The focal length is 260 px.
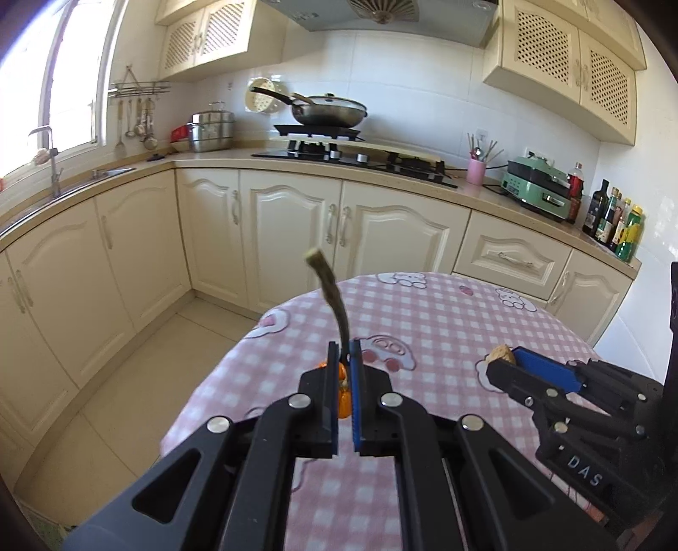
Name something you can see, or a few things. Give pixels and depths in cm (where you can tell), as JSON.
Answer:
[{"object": "small orange pumpkin", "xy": [344, 397]}, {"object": "round table", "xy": [445, 313], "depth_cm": 32.5}, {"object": "pink utensil cup", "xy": [477, 170], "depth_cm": 95.5}, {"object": "green appliance", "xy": [537, 187], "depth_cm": 68.4}, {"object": "pan", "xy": [331, 112], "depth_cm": 86.8}]

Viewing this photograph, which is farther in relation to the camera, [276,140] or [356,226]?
[276,140]

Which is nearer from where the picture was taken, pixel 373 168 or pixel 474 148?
pixel 373 168

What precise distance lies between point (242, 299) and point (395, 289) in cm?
101.4

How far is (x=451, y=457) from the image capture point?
0.064 metres

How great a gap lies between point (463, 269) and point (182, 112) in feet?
6.375

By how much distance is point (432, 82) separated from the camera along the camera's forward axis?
93.2cm

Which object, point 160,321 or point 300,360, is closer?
point 300,360

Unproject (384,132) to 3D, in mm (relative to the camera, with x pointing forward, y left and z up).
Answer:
(1139, -212, 760)

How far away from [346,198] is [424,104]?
29.12 inches

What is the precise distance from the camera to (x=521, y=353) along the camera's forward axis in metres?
0.142

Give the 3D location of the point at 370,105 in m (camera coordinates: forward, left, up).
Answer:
(1.085, -0.144, 0.897)

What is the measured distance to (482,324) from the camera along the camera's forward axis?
31.3 centimetres

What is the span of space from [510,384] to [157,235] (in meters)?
1.303

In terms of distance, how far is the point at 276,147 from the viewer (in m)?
1.344

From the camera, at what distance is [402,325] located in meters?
0.300

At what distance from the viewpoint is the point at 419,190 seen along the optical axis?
28.18 inches

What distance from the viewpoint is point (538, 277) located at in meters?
0.713
